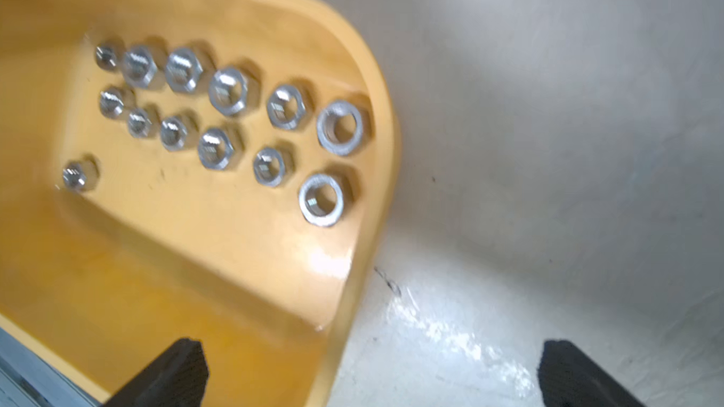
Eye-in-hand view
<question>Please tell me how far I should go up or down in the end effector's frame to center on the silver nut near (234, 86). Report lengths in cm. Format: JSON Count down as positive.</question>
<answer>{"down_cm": -3.1}</answer>
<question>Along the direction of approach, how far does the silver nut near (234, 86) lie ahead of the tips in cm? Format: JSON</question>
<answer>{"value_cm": 13.8}</answer>
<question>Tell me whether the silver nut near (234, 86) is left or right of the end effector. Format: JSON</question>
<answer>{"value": "left"}</answer>
